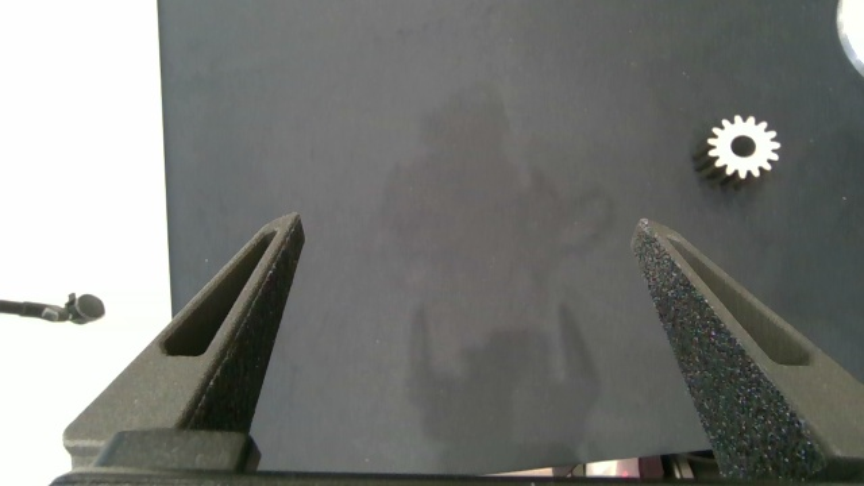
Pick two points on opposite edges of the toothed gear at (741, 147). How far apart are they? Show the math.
Real span ≈ 3.8 cm
Edges: (713, 147), (778, 147)
Span in pixels = 778 - 713 = 65 px
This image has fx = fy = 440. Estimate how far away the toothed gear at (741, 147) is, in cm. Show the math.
Distance from the camera = focal length · real span / span in pixels = 440 · 3.8 / 65 = 25.7 cm
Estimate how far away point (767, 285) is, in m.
0.285
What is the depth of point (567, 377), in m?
0.300
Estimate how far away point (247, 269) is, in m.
0.100
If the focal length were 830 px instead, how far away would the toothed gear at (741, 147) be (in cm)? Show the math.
Distance from the camera = focal length · real span / span in pixels = 830 · 3.8 / 65 = 48.5 cm
